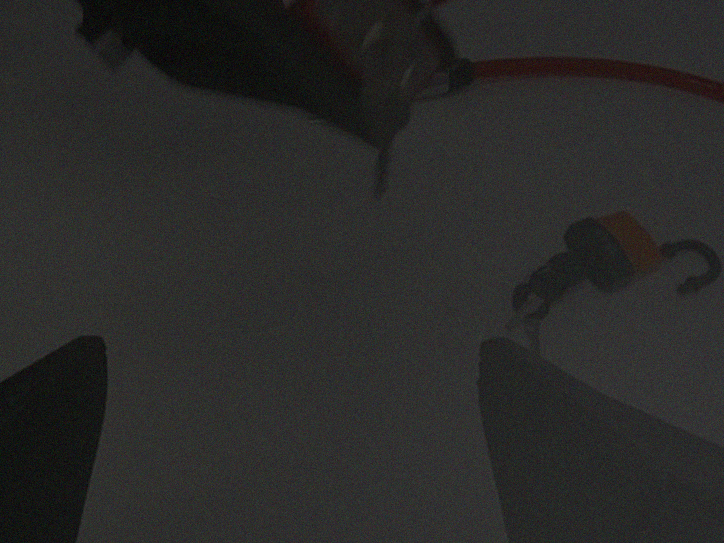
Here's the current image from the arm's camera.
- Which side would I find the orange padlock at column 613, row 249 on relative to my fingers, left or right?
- Right
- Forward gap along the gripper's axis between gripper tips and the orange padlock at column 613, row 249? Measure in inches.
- Around 8.1 in
